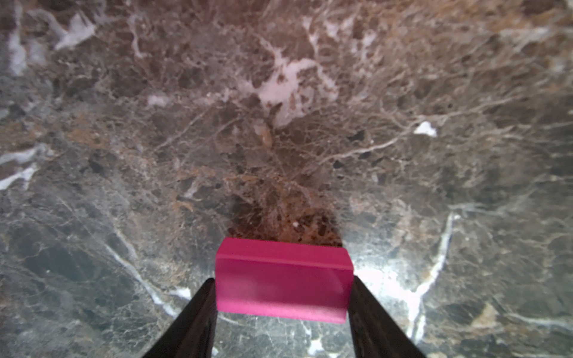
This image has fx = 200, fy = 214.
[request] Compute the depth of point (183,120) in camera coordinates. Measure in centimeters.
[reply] 9.1 centimeters
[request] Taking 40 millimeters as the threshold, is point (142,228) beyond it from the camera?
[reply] yes
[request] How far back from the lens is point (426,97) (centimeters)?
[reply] 8.5 centimeters
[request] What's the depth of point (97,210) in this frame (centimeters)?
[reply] 10.2 centimeters
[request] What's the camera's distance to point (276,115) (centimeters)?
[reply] 8.9 centimeters
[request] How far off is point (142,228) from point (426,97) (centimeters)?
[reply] 14.6 centimeters
